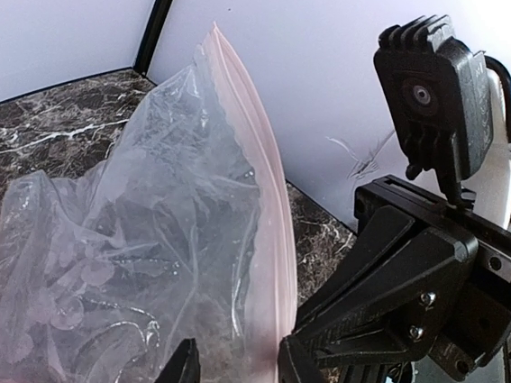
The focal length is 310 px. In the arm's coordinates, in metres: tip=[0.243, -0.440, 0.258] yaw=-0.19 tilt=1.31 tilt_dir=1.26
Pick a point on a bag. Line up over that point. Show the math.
Bag: at (130, 259)
Going straight down, the gripper lands: below the image
Offset right in the image: about -0.037 m
Offset up in the image: about 0.171 m
Image right, in the arm's axes = (cos(yaw), sin(yaw)) = (cos(-0.19), sin(-0.19)) = (0.982, -0.189)
Image up, in the arm's axes = (-sin(yaw), cos(yaw)) = (0.189, 0.982)
Move = offset right * image right + offset up * image up = -0.037 * (0.982, -0.189) + 0.171 * (0.189, 0.982) = (-0.004, 0.175) m
Goal = tip + move = (0.243, -0.440) + (-0.004, 0.175) = (0.239, -0.265) m
Distance to move = sqrt((-0.004)^2 + 0.175^2) = 0.175 m
Lined up before moving (within 0.02 m)? 0.175 >= 0.02, so no
